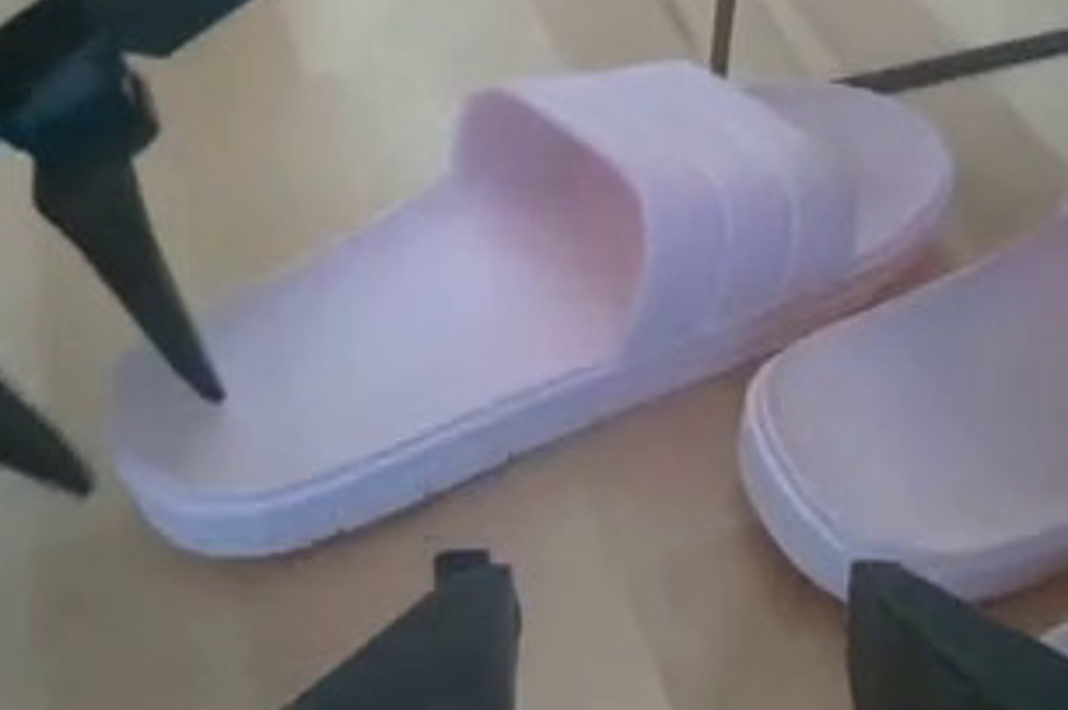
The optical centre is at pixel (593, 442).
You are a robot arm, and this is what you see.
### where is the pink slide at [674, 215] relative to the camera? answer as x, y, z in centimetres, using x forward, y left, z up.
(29.2, -2.1, 5.7)

